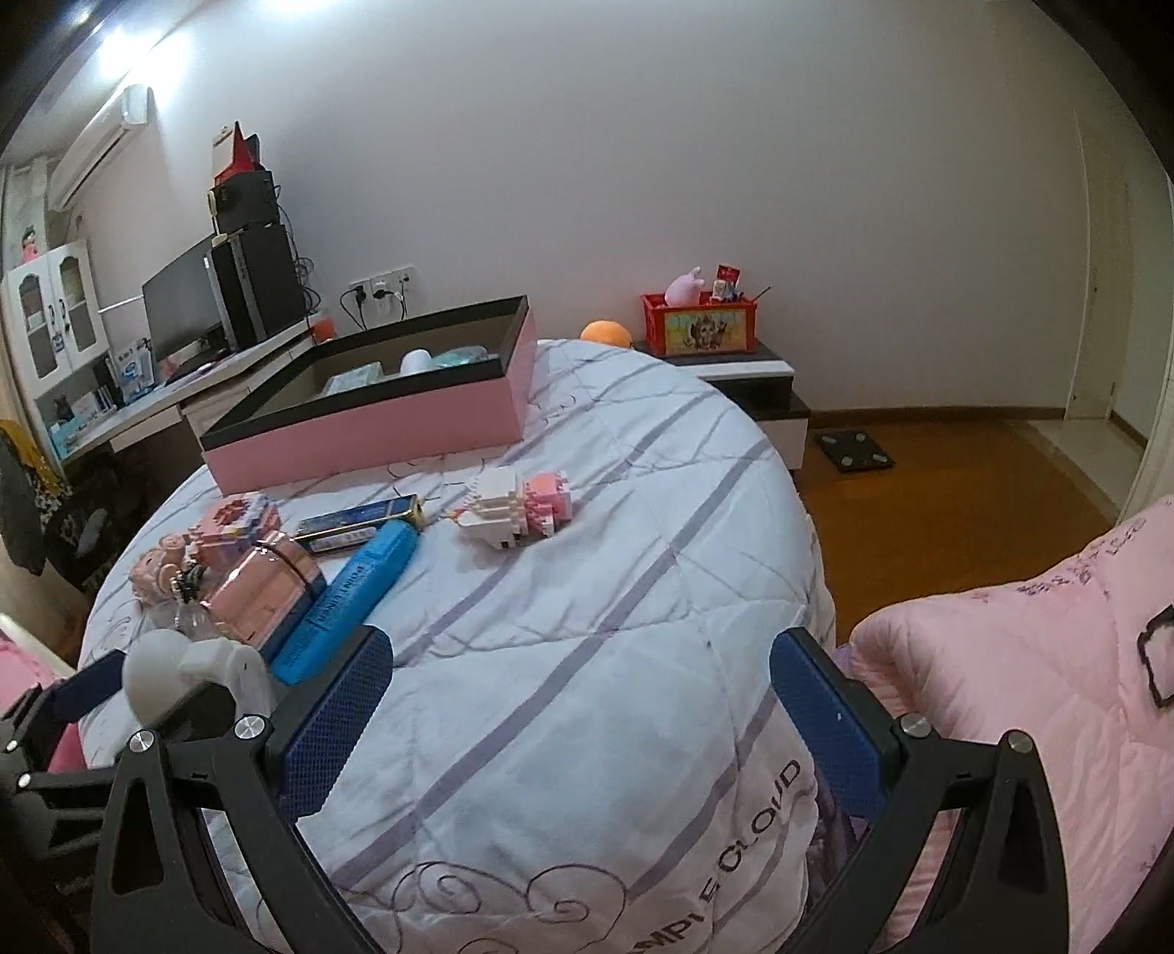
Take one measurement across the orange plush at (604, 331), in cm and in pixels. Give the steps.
Actual span ~ 13.1 cm
Opposite edges: (584, 328), (631, 337)
Span in pixels = sqrt((631 - 584)**2 + (337 - 328)**2) = 48 px
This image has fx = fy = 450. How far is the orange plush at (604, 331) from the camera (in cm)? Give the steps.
Distance from the camera = focal length * actual span / span in pixels = 450 * 13.1 / 48 = 122.8 cm
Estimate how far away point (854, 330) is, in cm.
140.1
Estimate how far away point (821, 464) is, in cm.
141.5
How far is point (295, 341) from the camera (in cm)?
117.2
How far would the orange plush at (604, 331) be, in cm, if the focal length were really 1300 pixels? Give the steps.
Distance from the camera = focal length * actual span / span in pixels = 1300 * 13.1 / 48 = 354.8 cm
